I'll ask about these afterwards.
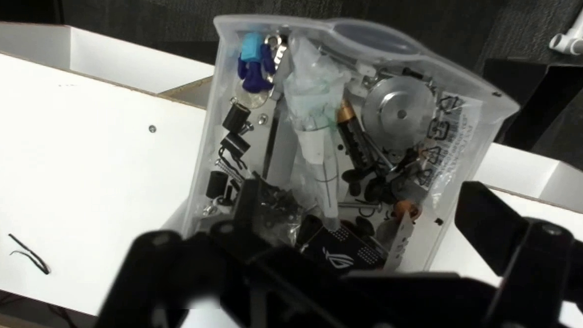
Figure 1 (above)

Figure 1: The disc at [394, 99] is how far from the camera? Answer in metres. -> 0.218 meters
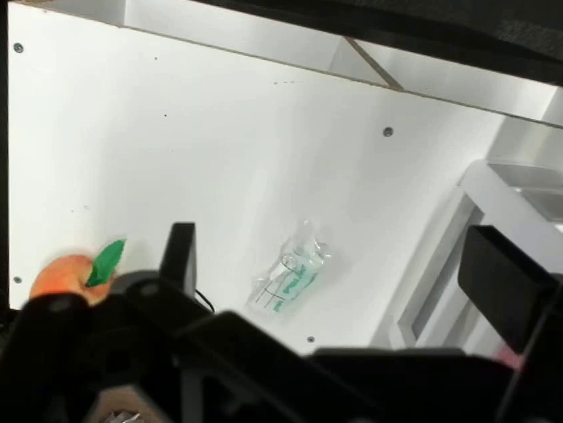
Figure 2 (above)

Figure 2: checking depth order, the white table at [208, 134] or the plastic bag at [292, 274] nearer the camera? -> the white table
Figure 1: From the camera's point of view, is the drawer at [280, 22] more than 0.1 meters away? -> yes
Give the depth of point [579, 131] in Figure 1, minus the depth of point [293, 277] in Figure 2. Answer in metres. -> 0.671 meters
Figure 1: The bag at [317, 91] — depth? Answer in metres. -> 0.210 meters
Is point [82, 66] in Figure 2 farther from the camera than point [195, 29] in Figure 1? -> no
